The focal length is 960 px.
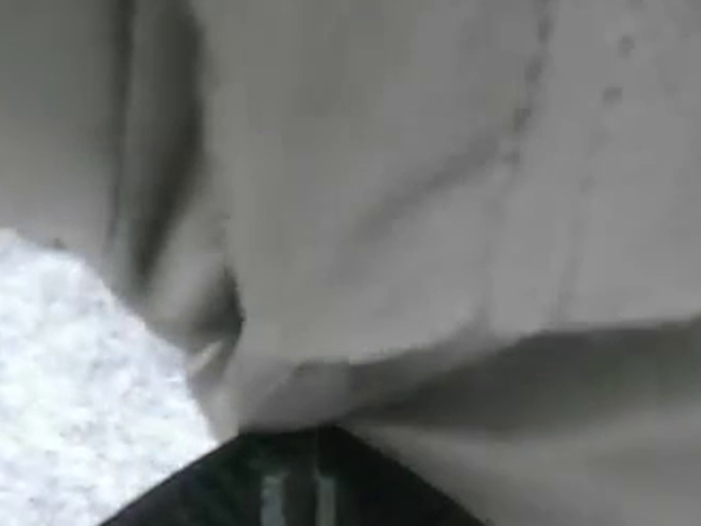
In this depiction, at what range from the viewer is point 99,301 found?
122mm

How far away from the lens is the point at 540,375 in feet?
0.38

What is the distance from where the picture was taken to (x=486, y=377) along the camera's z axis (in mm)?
118

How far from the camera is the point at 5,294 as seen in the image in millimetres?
124

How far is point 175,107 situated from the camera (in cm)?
9.8

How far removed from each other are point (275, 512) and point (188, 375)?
0.83 inches

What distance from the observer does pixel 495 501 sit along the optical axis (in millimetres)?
127

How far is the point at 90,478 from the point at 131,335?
3.9 cm

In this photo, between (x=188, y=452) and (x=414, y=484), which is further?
(x=188, y=452)

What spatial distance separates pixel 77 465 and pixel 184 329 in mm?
48

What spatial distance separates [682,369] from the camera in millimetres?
108

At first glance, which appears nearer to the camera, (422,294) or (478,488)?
(422,294)

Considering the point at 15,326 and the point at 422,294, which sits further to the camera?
the point at 15,326

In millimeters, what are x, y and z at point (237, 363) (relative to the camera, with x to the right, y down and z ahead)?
(-14, 12, 116)

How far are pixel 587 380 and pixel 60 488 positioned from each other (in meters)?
0.09

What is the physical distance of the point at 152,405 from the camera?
0.14m

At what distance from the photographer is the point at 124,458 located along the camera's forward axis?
5.76 inches

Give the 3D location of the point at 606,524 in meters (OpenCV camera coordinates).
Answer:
(0.034, 0.035, 0.127)

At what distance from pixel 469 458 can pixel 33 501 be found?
3.13 inches

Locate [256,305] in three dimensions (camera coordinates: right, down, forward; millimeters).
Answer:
(-11, 5, 110)
